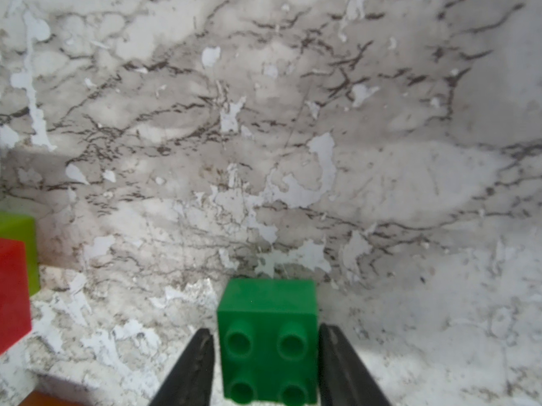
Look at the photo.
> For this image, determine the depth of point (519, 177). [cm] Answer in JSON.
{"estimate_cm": 9.1}
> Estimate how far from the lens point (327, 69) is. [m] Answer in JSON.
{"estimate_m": 0.088}
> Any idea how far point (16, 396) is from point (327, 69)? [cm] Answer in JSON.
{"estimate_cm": 18.8}
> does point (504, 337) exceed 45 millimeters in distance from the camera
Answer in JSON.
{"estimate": true}
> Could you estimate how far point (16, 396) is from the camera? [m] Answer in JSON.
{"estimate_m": 0.131}
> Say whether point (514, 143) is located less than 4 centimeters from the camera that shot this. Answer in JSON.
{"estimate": false}
